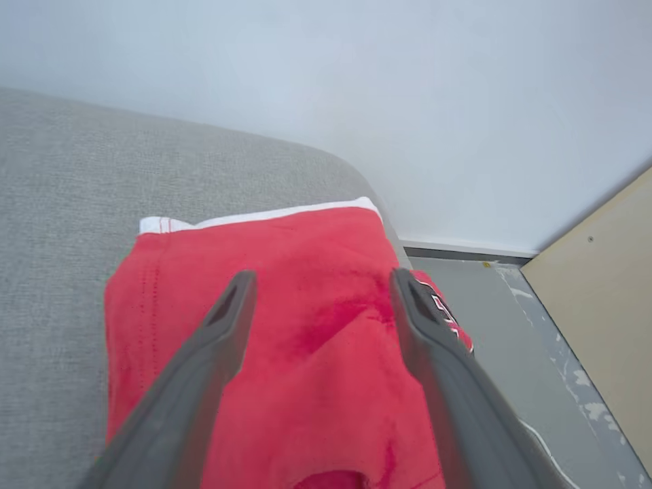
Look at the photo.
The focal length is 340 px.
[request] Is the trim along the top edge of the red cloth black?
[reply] No, it's white.
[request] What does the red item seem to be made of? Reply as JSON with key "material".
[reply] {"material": "fabric"}
[request] camera-to-point at x=500, y=90 minus camera-to-point at x=82, y=227 in centimeters? Just the number.
[reply] 33.8
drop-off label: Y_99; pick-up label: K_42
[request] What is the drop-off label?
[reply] The drop-off label is Y_99.
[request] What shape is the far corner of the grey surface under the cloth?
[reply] The far corner of the grey surface is rounded.
[request] So how far away from us is the point at x=98, y=178 in this picture in centimeters? Just the number.
[reply] 24.5
